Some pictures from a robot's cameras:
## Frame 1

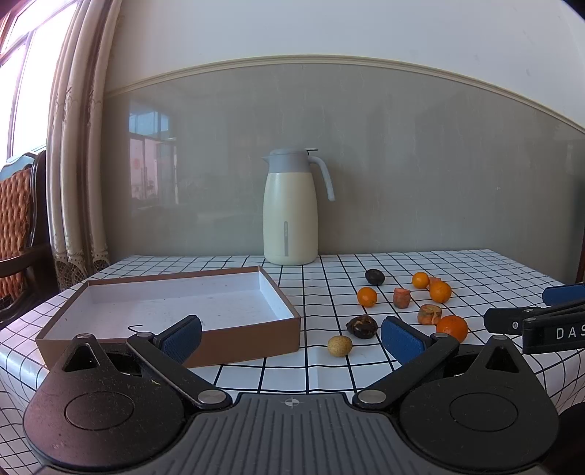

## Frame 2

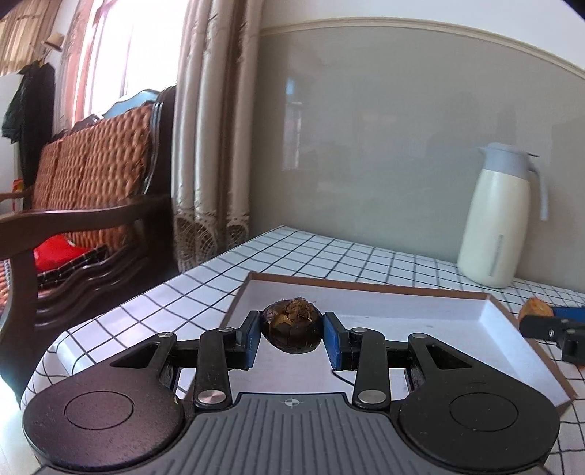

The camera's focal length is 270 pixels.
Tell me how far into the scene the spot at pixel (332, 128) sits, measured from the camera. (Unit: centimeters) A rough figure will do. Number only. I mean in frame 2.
58
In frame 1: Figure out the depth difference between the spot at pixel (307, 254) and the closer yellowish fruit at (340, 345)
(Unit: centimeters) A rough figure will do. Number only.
35
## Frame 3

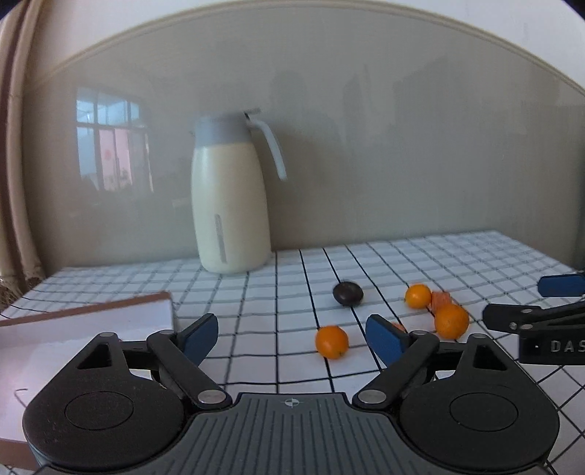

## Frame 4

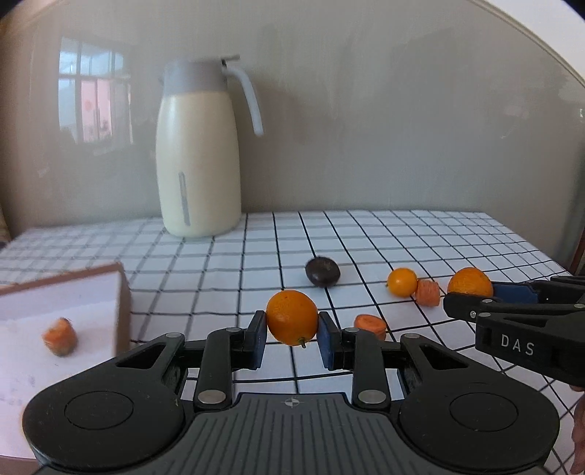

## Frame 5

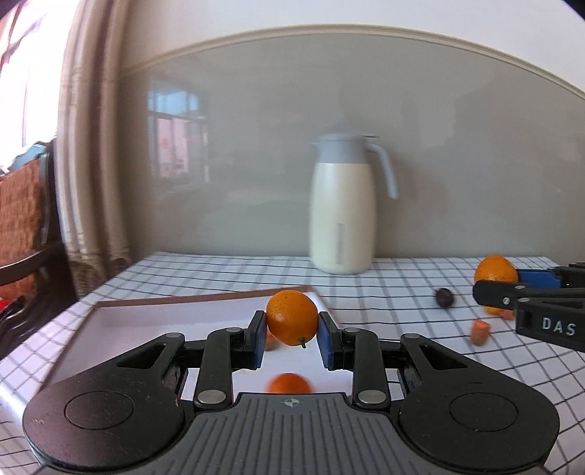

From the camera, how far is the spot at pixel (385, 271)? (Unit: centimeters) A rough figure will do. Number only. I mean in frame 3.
42
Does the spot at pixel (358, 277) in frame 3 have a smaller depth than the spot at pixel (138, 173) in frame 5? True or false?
True.
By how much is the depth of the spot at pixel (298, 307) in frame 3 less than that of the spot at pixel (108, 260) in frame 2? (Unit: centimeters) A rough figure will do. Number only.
26
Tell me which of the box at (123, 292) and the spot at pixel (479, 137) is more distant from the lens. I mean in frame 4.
spot at pixel (479, 137)
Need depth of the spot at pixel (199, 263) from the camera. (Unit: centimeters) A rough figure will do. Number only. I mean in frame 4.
34
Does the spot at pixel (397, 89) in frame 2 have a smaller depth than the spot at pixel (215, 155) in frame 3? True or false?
False.
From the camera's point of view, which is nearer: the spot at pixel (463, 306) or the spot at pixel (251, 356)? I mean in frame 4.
spot at pixel (251, 356)
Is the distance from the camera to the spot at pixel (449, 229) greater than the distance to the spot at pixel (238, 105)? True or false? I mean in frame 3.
True.
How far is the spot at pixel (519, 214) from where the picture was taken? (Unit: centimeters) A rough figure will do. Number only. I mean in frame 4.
59
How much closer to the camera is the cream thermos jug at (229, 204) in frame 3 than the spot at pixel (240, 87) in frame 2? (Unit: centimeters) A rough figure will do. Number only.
14
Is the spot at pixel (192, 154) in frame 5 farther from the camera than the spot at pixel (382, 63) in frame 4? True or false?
True.
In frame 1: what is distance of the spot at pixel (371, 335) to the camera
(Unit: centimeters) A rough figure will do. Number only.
33
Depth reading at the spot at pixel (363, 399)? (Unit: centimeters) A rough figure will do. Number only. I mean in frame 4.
6
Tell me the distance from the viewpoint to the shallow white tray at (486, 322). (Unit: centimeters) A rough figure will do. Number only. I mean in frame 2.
30
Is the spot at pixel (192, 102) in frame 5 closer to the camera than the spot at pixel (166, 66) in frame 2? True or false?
True.
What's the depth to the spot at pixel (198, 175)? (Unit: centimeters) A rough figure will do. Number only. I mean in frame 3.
42
